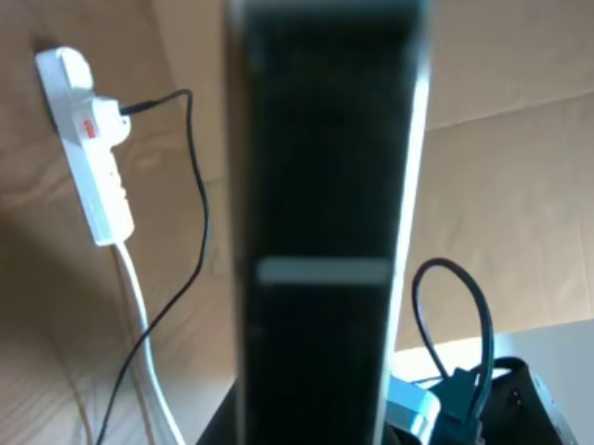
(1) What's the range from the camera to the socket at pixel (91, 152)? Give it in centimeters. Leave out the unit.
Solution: 53.0
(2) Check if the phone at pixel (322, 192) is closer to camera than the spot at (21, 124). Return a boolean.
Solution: true
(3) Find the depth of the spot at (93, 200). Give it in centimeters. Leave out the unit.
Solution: 54.1
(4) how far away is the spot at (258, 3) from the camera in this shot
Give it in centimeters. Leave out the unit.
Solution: 3.9
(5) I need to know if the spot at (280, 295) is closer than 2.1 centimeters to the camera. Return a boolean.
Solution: false
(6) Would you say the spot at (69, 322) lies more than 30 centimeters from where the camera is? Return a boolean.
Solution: true
